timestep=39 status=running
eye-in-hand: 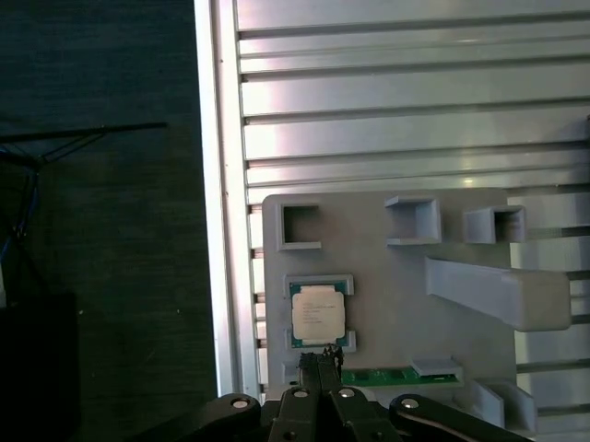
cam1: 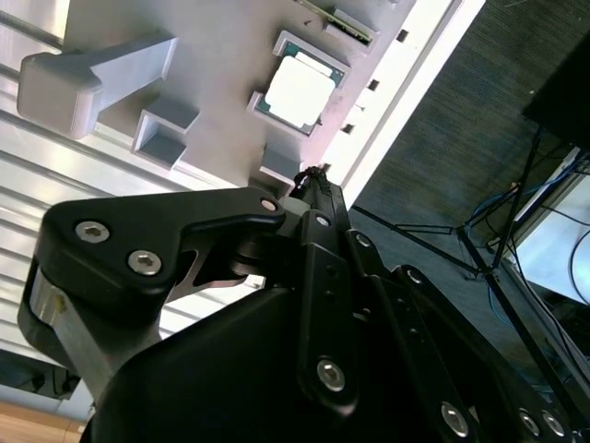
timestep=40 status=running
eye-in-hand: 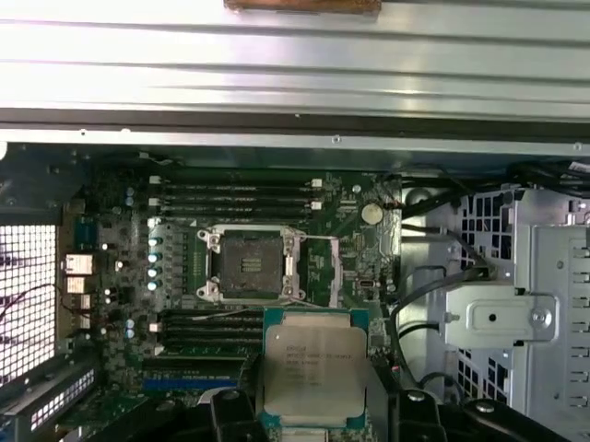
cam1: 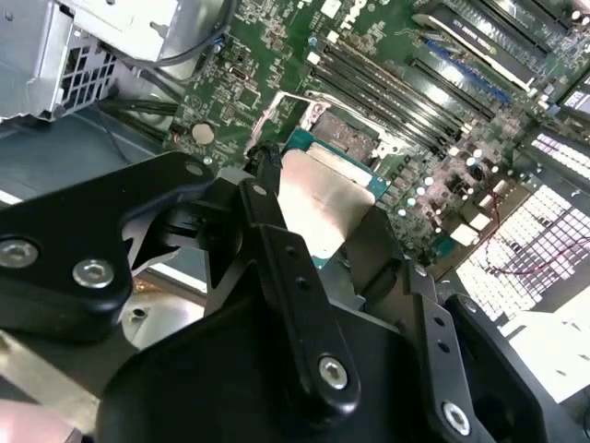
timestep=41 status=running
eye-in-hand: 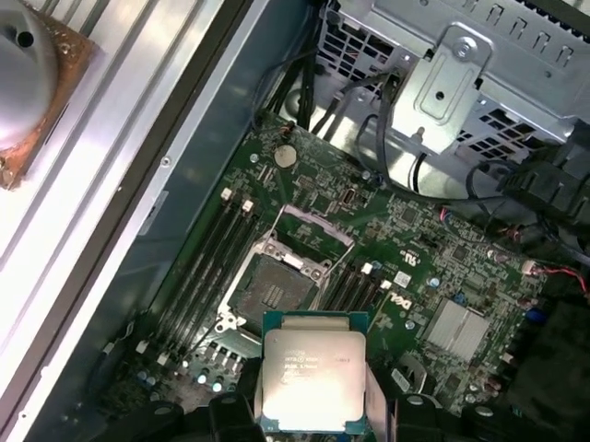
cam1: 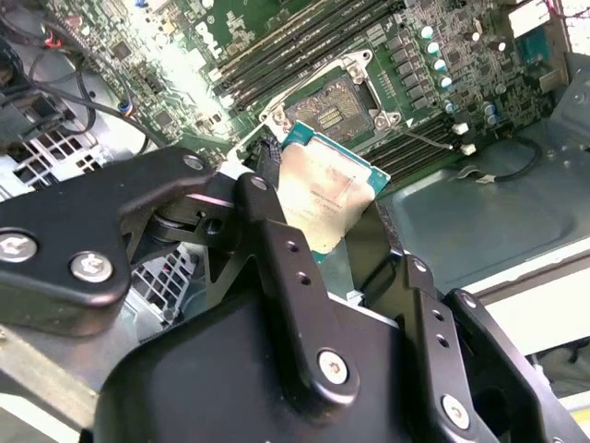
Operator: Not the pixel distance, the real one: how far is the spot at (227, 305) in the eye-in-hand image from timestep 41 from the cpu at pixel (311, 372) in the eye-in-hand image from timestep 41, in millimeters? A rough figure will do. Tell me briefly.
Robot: It comes to 185 mm.
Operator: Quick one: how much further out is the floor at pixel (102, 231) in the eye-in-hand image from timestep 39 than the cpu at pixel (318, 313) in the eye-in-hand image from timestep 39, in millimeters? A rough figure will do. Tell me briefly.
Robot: The gap is 864 mm.
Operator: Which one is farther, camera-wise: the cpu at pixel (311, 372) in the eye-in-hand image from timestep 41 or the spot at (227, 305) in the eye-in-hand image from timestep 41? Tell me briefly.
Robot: The spot at (227, 305) in the eye-in-hand image from timestep 41, by depth.
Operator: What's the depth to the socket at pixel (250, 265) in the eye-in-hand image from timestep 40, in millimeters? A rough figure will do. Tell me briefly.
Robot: About 347 mm.
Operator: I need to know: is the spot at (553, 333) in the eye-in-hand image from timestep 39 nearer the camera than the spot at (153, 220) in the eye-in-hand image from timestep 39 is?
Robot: yes
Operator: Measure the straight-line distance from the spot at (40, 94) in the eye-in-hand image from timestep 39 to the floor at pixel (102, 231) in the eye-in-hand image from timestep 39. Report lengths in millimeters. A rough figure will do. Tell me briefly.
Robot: Best guess: 505 mm.
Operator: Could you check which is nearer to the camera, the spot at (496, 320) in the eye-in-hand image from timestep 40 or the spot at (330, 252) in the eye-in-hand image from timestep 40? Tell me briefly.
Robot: The spot at (496, 320) in the eye-in-hand image from timestep 40 is closer to the camera.
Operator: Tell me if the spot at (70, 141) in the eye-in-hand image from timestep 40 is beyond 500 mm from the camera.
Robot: no
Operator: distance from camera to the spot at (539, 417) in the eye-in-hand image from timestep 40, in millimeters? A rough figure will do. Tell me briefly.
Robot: Roughly 275 mm.
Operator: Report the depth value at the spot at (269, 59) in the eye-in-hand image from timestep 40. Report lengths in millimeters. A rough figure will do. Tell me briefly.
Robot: 370 mm, roughly.
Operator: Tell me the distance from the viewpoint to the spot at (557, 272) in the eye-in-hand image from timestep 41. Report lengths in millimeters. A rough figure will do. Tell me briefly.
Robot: The spot at (557, 272) in the eye-in-hand image from timestep 41 sits about 321 mm away.
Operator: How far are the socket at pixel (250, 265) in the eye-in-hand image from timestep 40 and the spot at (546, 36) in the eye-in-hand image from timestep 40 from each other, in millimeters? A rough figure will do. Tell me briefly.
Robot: Somewhere around 384 mm.
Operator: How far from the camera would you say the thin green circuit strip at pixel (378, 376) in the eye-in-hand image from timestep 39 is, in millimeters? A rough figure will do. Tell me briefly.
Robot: I'd estimate 304 mm.
